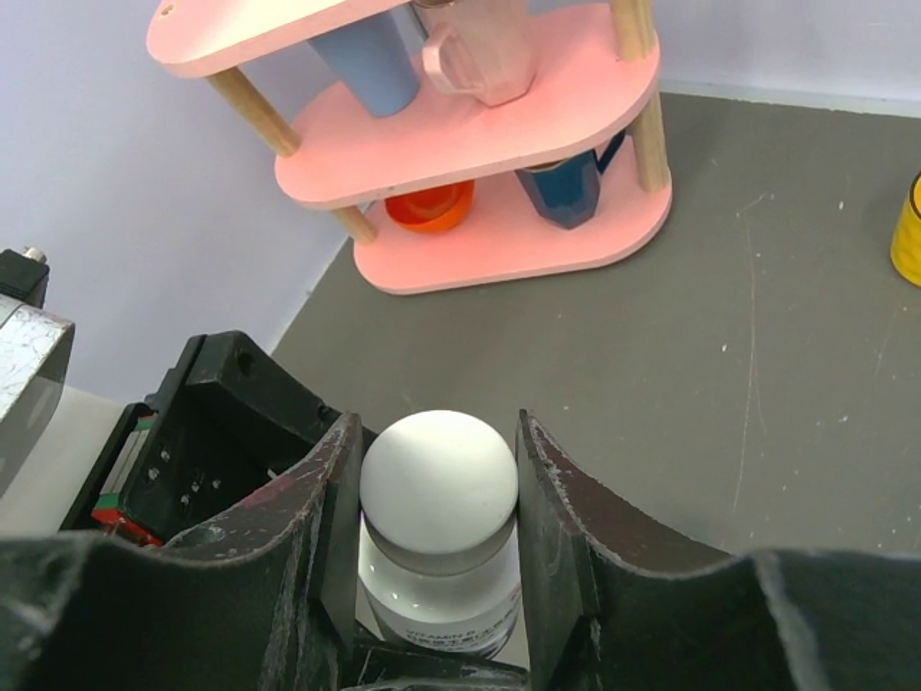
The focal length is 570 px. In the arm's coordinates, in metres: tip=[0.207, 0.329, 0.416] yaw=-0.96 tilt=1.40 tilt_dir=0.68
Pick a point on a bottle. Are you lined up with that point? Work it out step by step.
Bottle: pixel (439, 576)
Spot straight below the gripper: (446, 426)
Gap right in the picture ≈ -0.002 m
Gap up in the picture ≈ -0.036 m
Picture right, in the arm's axes = (cos(yaw), sin(yaw)) = (cos(-0.96), sin(-0.96)) = (0.574, -0.819)
Picture up, in the arm's axes = (-sin(yaw), cos(yaw)) = (0.819, 0.574)
Move = gap right × picture right + gap up × picture up = -0.002 × (0.574, -0.819) + (-0.036) × (0.819, 0.574) = (-0.031, -0.019) m
New position = tip + move = (0.207, 0.329) + (-0.031, -0.019) = (0.176, 0.310) m
Distance to move = √((-0.031)² + (-0.019)²) = 0.036 m
Lined up (within 0.02 m)? 0.036 ≥ 0.02, so no
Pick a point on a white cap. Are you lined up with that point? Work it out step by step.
White cap: pixel (439, 474)
Spot straight below the gripper: (446, 426)
Gap right in the picture ≈ 0.003 m
Gap up in the picture ≈ -0.017 m
Picture right, in the arm's axes = (cos(yaw), sin(yaw)) = (cos(-0.96), sin(-0.96)) = (0.574, -0.819)
Picture up, in the arm's axes = (-sin(yaw), cos(yaw)) = (0.819, 0.574)
Move = gap right × picture right + gap up × picture up = 0.003 × (0.574, -0.819) + (-0.017) × (0.819, 0.574) = (-0.012, -0.012) m
New position = tip + move = (0.207, 0.329) + (-0.012, -0.012) = (0.195, 0.317) m
Distance to move = √((-0.012)² + (-0.012)²) = 0.017 m
Lined up (within 0.02 m)? 0.017 < 0.02, so yes
